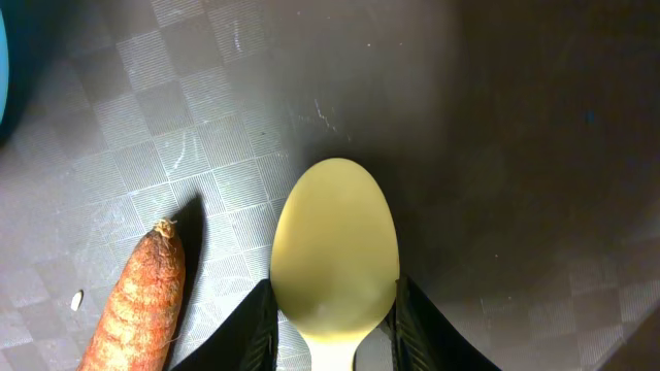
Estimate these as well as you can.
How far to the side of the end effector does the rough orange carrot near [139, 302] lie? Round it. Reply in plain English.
Relative to the jaws, the side-to-side position of the rough orange carrot near [139, 302] is 4 centimetres left.
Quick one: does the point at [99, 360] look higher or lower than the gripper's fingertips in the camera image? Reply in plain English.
In the camera image, the point at [99, 360] appears lower than the gripper's fingertips.
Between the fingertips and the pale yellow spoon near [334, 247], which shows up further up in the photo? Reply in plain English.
In the photo, the pale yellow spoon near [334, 247] appears further up.
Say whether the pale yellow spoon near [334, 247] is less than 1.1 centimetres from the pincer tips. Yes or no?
no
